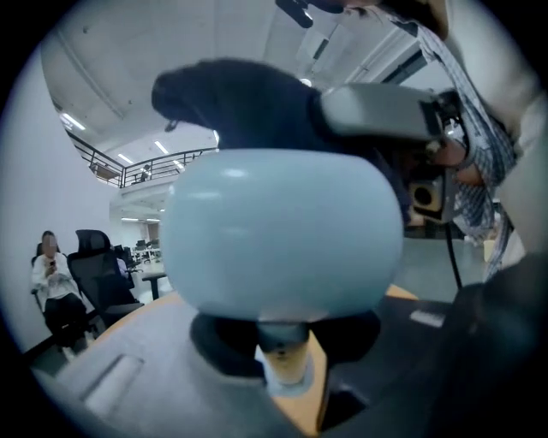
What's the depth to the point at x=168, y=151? roughly 4.28 metres
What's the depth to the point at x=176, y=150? roughly 4.44 metres
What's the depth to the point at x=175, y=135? roughly 3.67 metres
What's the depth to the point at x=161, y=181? roughly 2.69 metres
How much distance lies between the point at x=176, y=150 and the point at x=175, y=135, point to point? roughly 0.97 metres
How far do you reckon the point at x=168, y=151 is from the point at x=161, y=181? roughly 3.00 metres
